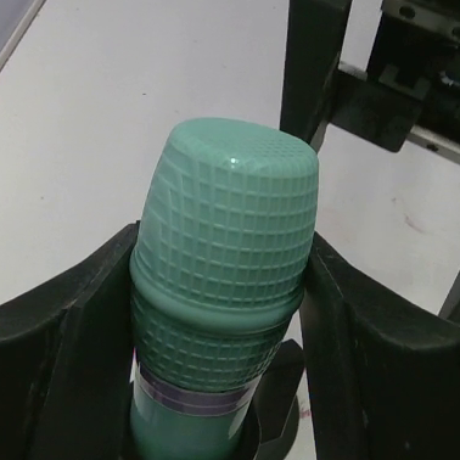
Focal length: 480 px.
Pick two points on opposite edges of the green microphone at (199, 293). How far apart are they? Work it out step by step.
True span ≈ 4.1 cm
Edges: (133, 282), (296, 310)
Span in the image = √((296 - 133)² + (310 - 282)²) = 165 px
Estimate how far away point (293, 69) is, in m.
0.193
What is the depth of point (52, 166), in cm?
55.9
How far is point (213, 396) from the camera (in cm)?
12.7
